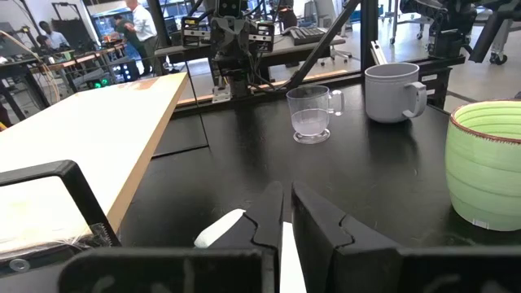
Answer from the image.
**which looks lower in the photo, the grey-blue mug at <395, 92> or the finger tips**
the finger tips

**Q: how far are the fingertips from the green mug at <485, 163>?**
20.1 cm

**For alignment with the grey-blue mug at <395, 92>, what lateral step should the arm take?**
right by 20.8 cm

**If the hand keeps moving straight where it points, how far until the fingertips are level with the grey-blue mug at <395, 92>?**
34.4 cm

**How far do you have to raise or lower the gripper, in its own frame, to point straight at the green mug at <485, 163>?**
down by 2.8 cm

